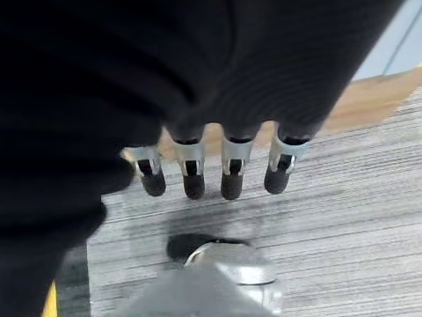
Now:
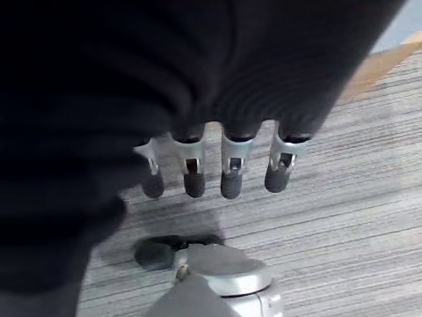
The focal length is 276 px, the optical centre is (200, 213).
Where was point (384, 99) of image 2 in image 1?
[411, 122]
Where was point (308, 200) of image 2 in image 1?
[333, 215]
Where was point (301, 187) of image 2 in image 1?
[325, 203]
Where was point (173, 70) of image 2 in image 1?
on the gripper
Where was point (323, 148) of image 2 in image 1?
[349, 167]
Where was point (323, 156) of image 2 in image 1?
[349, 174]
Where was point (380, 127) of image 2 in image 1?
[407, 148]
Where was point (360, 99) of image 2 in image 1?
[386, 123]
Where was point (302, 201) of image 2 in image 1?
[327, 216]
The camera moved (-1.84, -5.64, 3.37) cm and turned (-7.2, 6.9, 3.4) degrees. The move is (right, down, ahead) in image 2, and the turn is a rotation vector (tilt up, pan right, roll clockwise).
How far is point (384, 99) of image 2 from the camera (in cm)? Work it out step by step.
Match in image 1: (411, 122)
Lens distortion: small
With the camera's turn undone = (411, 122) rotated by (7.2, -6.9, -3.4) degrees = (365, 79)
Parallax in y = 79 - 99 = -20 px
Pixels from centre = 79 - 213 = -134 px
Depth = (focal length × move down - pixels from centre × move ahead) / parallax = (276 × (-5.64) - (-134) × 3.37) / (-20) = (-1556.64 - (-451.58)) / (-20) = -1105.06 / (-20) = 55.3 cm
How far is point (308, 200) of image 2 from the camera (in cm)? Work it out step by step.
Match in image 1: (333, 215)
Lens distortion: small
With the camera's turn undone = (333, 215) rotated by (7.2, -6.9, -3.4) degrees = (294, 174)
Parallax in y = 174 - 200 = -26 px
Pixels from centre = 174 - 213 = -39 px
Depth = (focal length × move down - pixels from centre × move ahead) / parallax = (276 × (-5.64) - (-39) × 3.37) / (-26) = (-1556.64 - (-131.43)) / (-26) = -1425.21 / (-26) = 54.8 cm
